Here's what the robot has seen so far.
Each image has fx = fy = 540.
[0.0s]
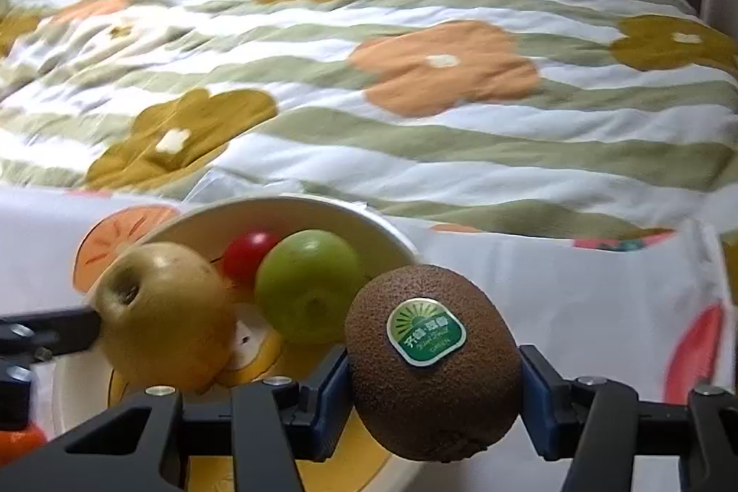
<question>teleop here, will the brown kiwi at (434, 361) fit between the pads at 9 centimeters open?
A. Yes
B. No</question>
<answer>A</answer>
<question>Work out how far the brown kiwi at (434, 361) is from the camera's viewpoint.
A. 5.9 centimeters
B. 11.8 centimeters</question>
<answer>B</answer>
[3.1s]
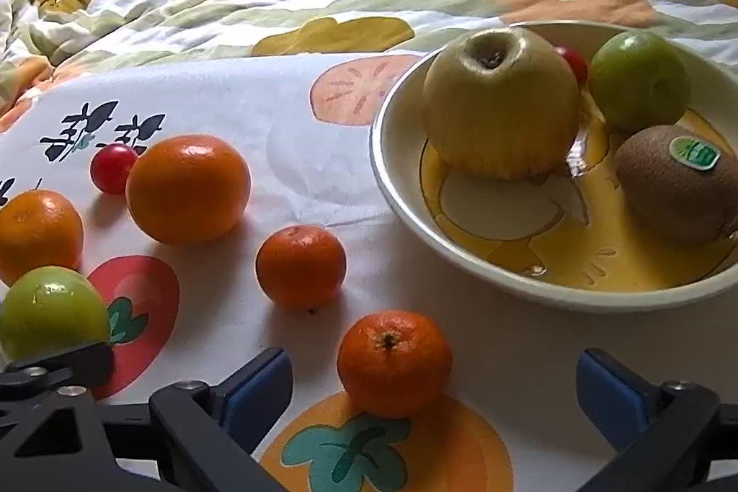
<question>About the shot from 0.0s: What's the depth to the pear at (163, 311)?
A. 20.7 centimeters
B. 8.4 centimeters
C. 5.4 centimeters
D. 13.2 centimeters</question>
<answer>A</answer>
